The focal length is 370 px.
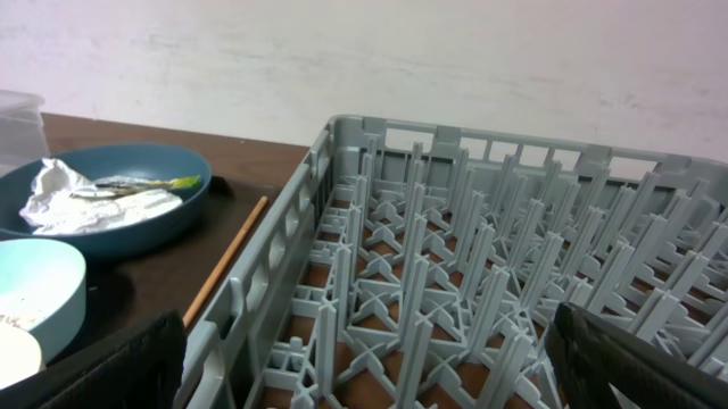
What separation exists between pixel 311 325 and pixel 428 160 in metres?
0.278

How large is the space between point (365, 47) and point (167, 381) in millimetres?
533

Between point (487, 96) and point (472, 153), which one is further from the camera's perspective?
point (487, 96)

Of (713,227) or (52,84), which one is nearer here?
(713,227)

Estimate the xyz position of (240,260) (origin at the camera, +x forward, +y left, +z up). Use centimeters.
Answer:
(21.9, 7.1, -3.5)

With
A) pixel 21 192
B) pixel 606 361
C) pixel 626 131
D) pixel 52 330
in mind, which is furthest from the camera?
pixel 626 131

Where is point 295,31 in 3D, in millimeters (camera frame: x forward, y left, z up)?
(541, 96, 252)

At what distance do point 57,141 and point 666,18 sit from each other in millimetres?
881

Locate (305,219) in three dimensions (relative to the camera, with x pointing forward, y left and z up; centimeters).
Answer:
(34.0, 5.1, -1.6)

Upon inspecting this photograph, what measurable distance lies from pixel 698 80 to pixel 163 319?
2.258 ft

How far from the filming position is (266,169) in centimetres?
54.0

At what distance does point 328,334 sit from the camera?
0.226 metres

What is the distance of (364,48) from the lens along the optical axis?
1.770 feet

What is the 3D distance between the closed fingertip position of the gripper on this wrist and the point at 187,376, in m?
0.104

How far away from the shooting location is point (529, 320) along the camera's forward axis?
309 mm

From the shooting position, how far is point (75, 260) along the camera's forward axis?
282 mm

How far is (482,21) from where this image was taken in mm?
503

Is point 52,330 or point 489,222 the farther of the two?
point 489,222

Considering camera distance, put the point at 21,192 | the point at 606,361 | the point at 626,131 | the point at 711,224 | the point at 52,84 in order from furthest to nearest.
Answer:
the point at 52,84 → the point at 626,131 → the point at 711,224 → the point at 21,192 → the point at 606,361

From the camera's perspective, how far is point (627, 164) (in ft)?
1.563

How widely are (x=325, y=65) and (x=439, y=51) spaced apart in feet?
0.554

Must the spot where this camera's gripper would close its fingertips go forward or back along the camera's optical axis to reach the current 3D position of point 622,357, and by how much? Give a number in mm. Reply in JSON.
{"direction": "back", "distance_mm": 22}

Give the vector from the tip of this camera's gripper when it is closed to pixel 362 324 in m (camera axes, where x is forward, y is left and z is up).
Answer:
(0.206, -0.002, -0.064)

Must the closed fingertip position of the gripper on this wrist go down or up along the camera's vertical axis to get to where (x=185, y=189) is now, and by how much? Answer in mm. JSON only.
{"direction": "up", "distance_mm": 50}

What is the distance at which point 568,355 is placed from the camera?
0.283ft

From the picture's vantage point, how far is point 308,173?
33.9 centimetres

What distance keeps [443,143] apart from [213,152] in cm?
35.1
